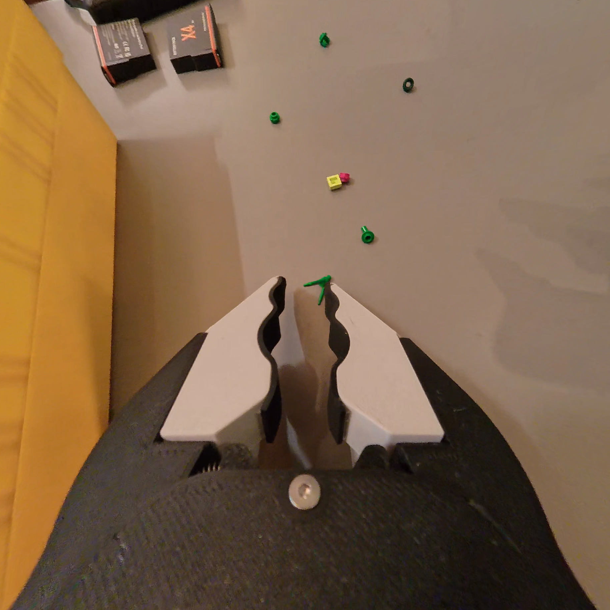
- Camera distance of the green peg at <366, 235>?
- 0.165 m, roughly.
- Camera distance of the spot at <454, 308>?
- 0.153 m, roughly.
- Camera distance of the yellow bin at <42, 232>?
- 0.125 m, roughly.
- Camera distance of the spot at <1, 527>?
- 0.088 m, roughly.
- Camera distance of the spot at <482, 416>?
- 0.067 m, roughly.
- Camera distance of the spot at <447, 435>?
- 0.063 m, roughly.
